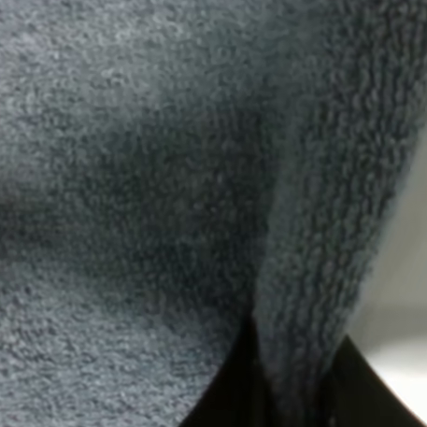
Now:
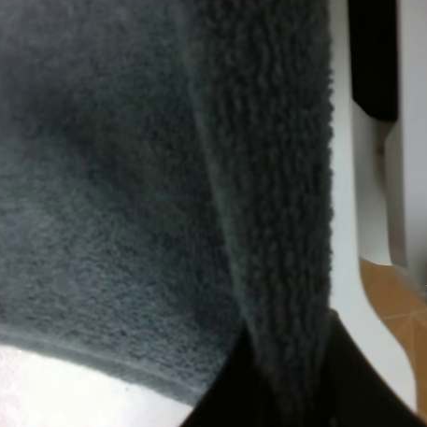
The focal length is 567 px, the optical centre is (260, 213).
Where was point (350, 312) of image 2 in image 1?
out of view
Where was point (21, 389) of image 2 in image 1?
out of view
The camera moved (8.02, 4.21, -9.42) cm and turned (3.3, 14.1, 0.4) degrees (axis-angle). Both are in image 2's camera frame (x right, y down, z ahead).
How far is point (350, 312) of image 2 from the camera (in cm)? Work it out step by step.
Match in image 1: out of view, so can't triangulate
Depth ≈ 24.9 cm
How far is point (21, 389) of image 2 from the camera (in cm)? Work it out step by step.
Match in image 1: out of view, so can't triangulate
Depth ≈ 22.7 cm
